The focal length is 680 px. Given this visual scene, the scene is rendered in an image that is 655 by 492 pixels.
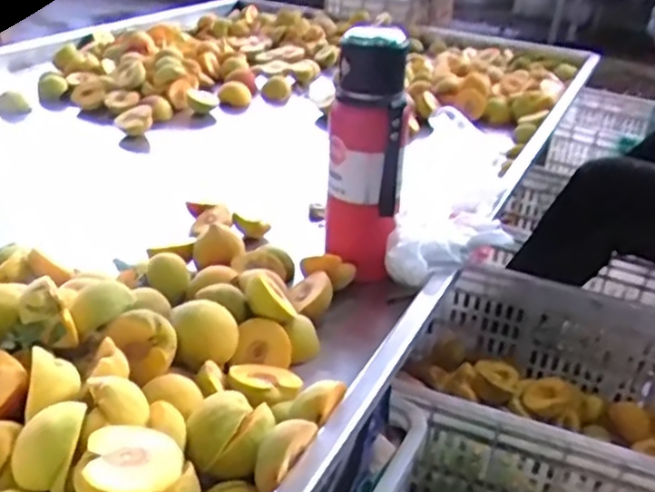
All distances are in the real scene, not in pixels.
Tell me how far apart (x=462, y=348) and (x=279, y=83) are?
0.676 m

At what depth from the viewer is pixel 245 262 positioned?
747 mm

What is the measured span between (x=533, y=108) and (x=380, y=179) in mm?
711

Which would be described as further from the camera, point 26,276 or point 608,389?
point 608,389

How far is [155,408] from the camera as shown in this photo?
48.5cm

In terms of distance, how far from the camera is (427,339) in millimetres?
1197

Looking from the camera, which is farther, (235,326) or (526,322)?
(526,322)

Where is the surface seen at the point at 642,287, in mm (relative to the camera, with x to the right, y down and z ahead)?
(554, 73, 1194)

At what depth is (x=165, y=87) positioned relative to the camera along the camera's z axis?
1.291m

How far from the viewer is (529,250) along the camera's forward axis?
123.1 cm

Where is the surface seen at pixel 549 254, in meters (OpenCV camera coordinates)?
(0.398, 0.015, 1.219)

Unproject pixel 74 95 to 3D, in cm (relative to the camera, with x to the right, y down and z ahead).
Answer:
(-47.7, -28.4, 128.3)

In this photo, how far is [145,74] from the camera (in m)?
1.320

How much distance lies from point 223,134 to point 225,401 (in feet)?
2.716

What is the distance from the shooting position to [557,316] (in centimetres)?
106.5

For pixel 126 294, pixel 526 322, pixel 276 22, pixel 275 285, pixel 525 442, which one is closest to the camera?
pixel 126 294

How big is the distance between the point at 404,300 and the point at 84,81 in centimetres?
86.6

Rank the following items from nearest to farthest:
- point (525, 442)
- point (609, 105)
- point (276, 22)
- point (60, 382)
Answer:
point (60, 382), point (525, 442), point (276, 22), point (609, 105)

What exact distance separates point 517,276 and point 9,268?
729 millimetres

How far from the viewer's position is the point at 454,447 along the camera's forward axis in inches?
33.78

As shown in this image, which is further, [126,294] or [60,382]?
[126,294]

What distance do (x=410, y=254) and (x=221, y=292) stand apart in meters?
0.204

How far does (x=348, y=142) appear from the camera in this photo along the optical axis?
713mm
